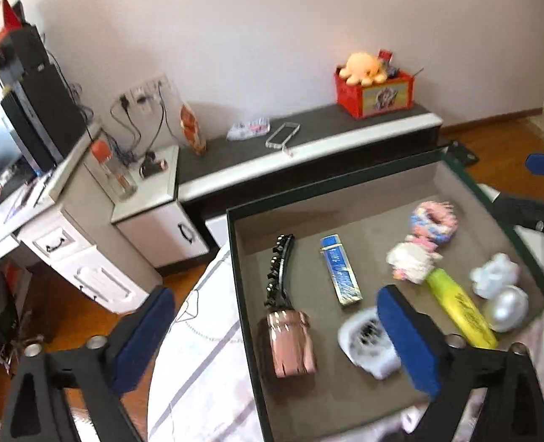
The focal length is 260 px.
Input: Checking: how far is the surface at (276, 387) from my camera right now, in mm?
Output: 195 mm
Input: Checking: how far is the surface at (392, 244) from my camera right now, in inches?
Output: 10.4 in
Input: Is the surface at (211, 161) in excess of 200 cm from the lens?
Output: No
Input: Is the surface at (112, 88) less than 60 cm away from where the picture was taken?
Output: No
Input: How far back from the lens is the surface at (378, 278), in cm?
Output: 24.4 cm
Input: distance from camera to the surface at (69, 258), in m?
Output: 0.736 m
